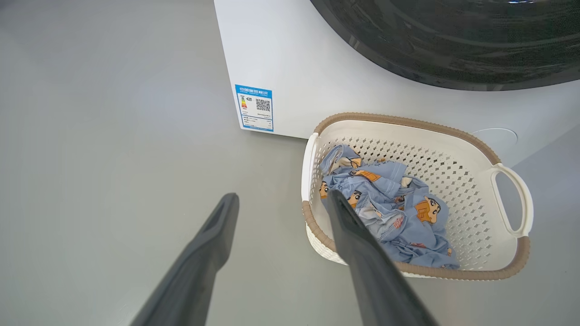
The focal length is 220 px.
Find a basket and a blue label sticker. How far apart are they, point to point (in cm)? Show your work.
Basket: pixel (446, 156), depth ≈ 36.2 cm
Blue label sticker: pixel (254, 98), depth ≈ 38.5 cm
Gap across the image ≈ 33.3 cm
Depth gap = 38.5 − 36.2 = 2.3 cm
Total distance = √(gap across the image² + depth gap²) = √(33.3² + 2.3²) = 33.4 cm
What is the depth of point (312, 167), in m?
0.300
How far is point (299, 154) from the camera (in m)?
0.458
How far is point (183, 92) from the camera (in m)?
0.539
